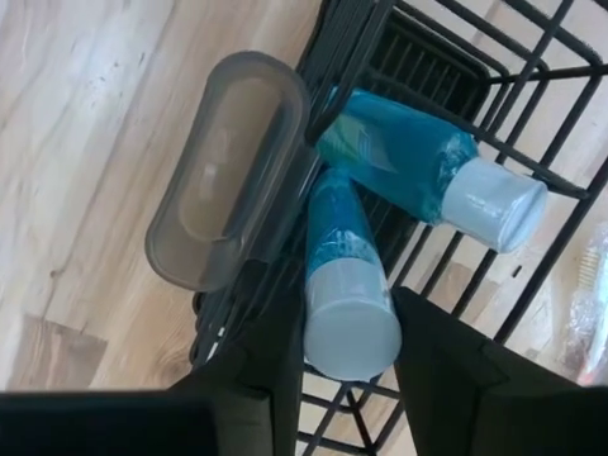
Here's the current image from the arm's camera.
Input: What gripper opening do I need for the white cap seen at (493, 204)?
Output: Approx. 1.0 in
Input: Depth estimate for the white cap seen at (493, 204), please.
Output: Approx. 4.4 in
